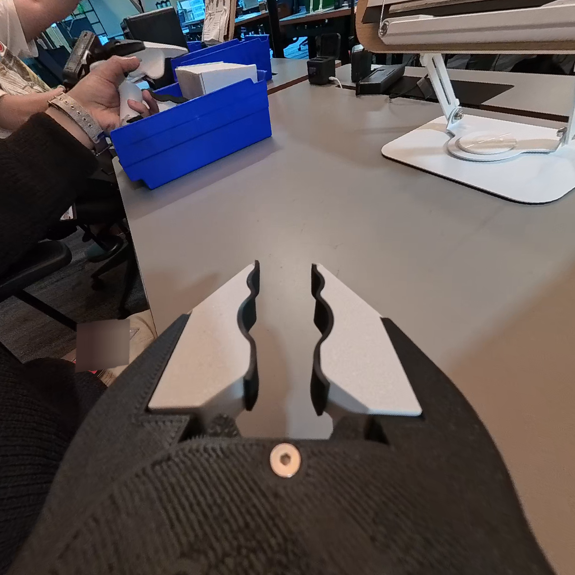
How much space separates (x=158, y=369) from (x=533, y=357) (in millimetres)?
225

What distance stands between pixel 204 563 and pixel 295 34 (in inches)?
133.73

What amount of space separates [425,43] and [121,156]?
430mm

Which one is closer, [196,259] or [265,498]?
[265,498]

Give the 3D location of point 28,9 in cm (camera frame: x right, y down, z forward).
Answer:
(-52.7, -56.6, 50.5)

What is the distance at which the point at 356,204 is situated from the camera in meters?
0.313

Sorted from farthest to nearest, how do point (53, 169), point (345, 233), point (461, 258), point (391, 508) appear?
point (53, 169)
point (345, 233)
point (461, 258)
point (391, 508)

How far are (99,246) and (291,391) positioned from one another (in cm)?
179.5

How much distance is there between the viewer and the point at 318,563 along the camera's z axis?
38 millimetres

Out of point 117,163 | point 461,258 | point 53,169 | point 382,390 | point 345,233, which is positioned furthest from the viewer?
point 117,163

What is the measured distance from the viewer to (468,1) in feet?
0.702

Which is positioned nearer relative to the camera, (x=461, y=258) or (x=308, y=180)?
(x=461, y=258)

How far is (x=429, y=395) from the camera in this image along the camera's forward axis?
67 mm

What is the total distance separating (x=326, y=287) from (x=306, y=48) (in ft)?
18.035

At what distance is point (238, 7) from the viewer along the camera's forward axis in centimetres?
424.0

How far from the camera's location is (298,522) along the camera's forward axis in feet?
0.138

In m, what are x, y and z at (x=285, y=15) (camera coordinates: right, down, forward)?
(-0.031, -3.493, 3.199)

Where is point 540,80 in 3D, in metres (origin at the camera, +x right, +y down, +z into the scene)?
(0.444, -0.364, 0.440)

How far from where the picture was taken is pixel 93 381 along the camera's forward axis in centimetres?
28.4

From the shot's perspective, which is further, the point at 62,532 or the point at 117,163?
the point at 117,163

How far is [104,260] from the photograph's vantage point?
5.362ft

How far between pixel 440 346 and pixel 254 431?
14.7 centimetres

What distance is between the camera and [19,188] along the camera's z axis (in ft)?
1.076
